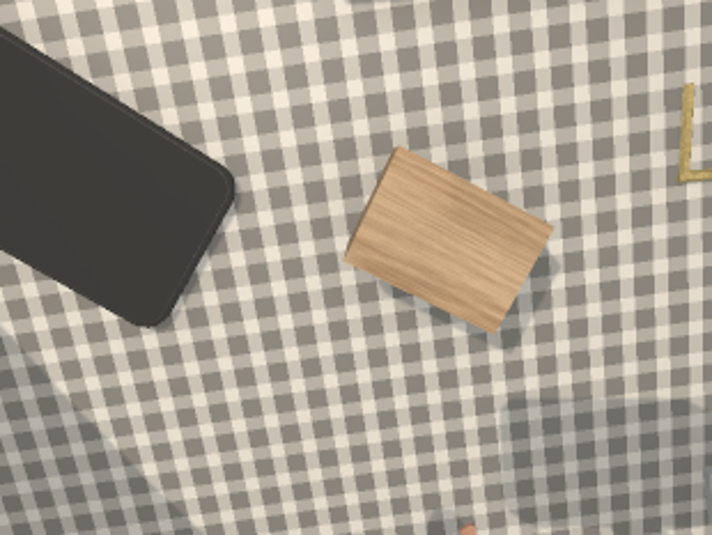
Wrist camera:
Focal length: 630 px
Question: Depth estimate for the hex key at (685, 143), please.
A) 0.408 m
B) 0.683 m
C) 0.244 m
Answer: C

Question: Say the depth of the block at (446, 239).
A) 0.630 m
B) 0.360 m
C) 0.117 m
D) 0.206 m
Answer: D

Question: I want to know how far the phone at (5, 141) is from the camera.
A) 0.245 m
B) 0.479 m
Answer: A

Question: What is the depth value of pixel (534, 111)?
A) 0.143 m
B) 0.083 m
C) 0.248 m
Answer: C

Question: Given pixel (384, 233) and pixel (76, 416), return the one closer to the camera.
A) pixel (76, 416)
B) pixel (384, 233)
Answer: B

